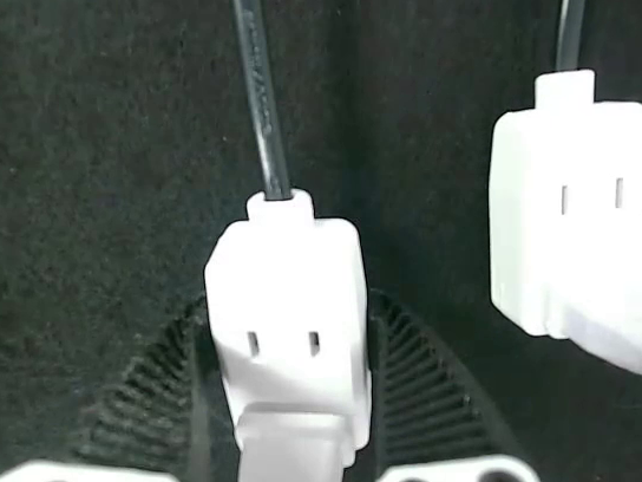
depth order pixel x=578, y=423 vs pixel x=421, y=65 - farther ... pixel x=578, y=423
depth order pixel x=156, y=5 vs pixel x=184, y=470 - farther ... pixel x=156, y=5
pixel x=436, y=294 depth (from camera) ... 0.139 meters
